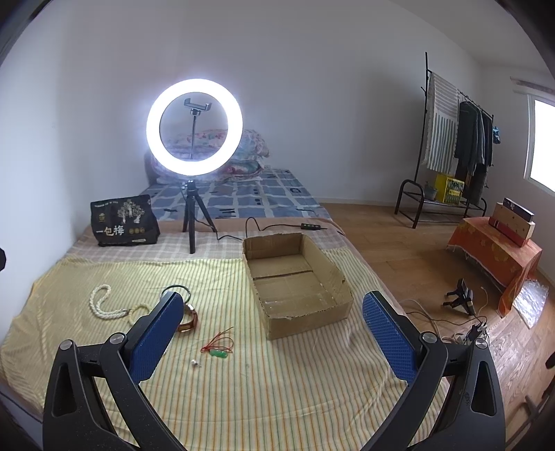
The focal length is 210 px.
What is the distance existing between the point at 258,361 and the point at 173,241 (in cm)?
45.6

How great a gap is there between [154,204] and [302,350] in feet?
3.036

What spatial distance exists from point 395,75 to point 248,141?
5.457 feet

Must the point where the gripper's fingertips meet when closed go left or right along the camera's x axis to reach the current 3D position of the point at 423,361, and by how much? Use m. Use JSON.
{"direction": "right", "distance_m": 0.051}

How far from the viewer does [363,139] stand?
5.652ft

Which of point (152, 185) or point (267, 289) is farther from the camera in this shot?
point (152, 185)

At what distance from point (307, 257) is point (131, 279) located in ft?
1.485

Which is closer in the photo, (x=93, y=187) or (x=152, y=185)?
(x=93, y=187)

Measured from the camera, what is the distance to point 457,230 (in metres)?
1.171

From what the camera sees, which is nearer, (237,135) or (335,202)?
(237,135)

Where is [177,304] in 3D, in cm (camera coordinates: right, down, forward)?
(-4.8, 3.7, 9.5)

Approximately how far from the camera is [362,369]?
0.900 feet

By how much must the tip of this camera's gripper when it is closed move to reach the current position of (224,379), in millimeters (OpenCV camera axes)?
(-75, 189, 134)

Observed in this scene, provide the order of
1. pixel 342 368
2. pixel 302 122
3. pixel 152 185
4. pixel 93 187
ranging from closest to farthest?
1. pixel 342 368
2. pixel 93 187
3. pixel 152 185
4. pixel 302 122

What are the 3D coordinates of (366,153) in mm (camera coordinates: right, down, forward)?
(876, -728, 1792)

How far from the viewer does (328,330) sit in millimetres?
358

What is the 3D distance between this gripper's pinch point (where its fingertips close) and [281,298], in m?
0.314

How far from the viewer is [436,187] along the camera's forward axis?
5.478 ft

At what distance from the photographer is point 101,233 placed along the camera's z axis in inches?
20.46

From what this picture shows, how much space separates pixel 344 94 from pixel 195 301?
6.258 ft

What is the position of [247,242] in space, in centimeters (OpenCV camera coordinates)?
(-6.5, 2.8, 52.6)

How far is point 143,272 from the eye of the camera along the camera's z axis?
460mm

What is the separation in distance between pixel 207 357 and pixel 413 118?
96.67 inches

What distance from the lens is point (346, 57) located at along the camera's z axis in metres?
1.331

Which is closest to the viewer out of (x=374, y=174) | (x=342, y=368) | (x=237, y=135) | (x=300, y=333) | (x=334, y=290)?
(x=342, y=368)

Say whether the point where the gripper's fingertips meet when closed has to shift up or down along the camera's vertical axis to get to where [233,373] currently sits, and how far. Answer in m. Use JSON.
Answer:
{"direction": "down", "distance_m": 0.184}

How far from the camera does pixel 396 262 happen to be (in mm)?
1145
